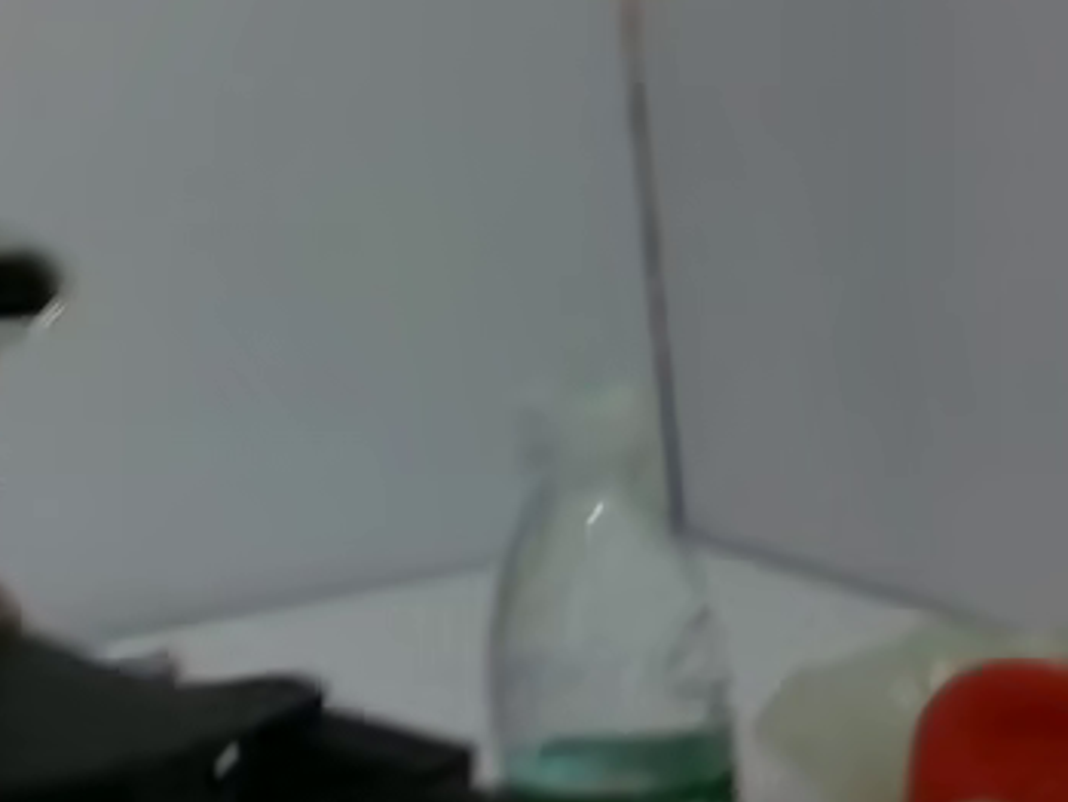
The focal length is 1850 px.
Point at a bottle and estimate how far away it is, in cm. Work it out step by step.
Position in the image: (604, 656)
Endpoints: (493, 713), (725, 691)
Size in pixels = √((725 - 493)² + (713 - 691)²) = 233 px
Actual size ≈ 5.6 cm
Distance = focal length · actual size / size in pixels = 1850 · 5.6 / 233 = 44.5 cm
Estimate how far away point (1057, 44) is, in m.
0.746
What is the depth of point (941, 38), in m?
0.806
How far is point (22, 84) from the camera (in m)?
0.907
